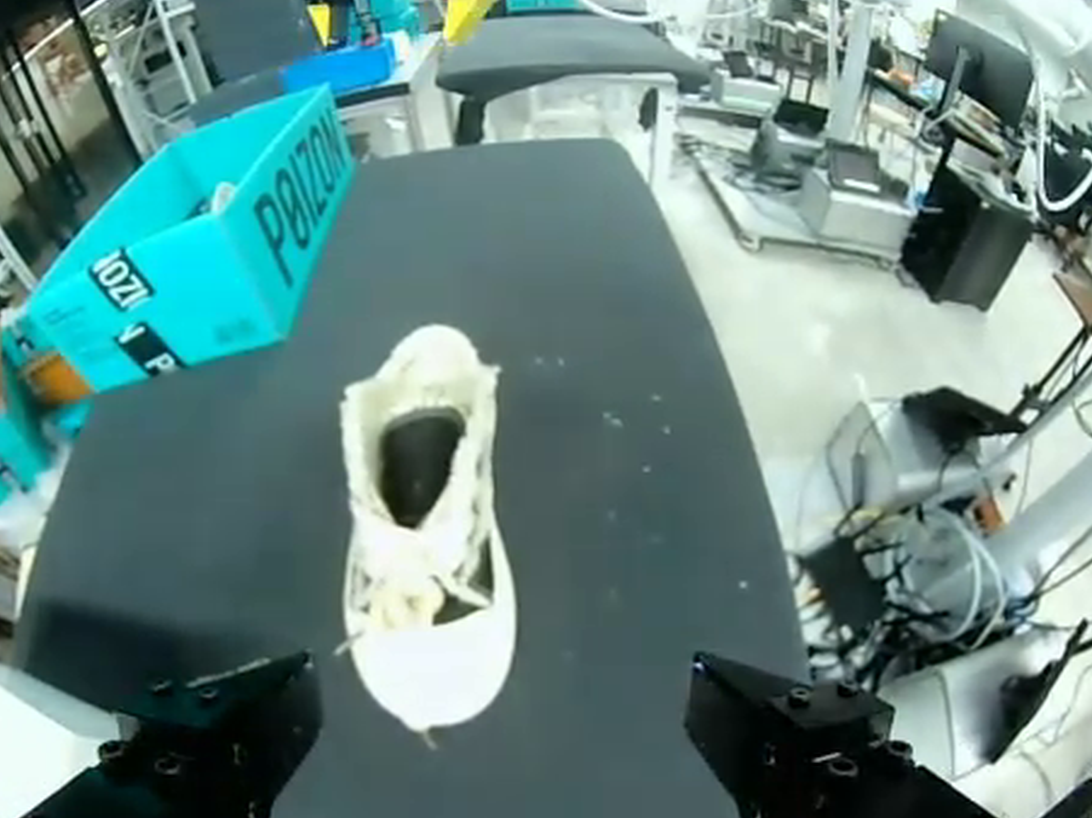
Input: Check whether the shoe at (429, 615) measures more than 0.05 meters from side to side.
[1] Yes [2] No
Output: 1
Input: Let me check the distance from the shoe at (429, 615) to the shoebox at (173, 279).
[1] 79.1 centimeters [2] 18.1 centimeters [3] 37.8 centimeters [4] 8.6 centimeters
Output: 3
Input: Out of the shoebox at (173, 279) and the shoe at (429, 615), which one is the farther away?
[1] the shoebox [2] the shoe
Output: 1
